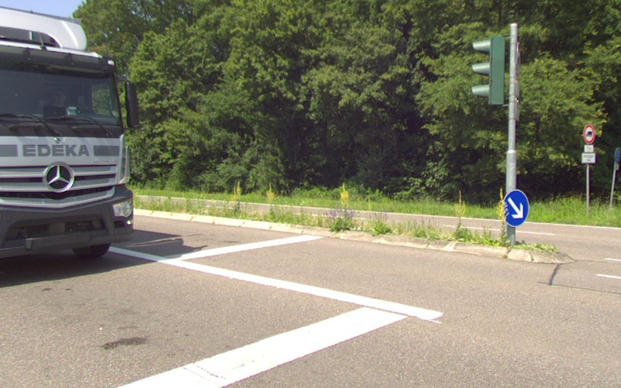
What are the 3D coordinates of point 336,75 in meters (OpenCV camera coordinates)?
(1.35, -5.88, 28.34)

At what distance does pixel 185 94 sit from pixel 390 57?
76.4 feet

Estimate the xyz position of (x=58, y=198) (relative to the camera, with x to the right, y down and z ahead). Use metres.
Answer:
(-3.38, 0.05, 7.77)

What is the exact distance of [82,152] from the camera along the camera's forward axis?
7991 mm

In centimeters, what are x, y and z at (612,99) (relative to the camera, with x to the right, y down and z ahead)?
(1440, -437, 2589)

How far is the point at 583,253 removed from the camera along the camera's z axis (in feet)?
31.7

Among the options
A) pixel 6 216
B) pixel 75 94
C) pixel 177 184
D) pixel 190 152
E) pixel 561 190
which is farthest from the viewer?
pixel 177 184

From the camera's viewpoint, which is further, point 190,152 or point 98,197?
point 190,152

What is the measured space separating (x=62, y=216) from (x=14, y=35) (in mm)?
2797

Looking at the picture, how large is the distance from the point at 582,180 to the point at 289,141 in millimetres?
16505

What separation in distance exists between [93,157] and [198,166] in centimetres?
3186

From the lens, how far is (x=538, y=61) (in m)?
23.0

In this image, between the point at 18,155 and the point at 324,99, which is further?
the point at 324,99

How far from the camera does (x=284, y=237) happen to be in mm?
11081

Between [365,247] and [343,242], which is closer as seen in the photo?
[365,247]

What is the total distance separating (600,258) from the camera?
919 centimetres

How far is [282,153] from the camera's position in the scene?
33610 mm

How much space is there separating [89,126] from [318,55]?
949 inches

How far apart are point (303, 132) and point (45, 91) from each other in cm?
2561

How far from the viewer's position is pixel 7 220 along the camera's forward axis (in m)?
7.38

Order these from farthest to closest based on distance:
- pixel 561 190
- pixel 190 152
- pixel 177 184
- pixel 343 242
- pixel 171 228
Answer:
pixel 177 184, pixel 190 152, pixel 561 190, pixel 171 228, pixel 343 242

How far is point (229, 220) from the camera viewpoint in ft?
44.1

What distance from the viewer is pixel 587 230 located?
1533cm
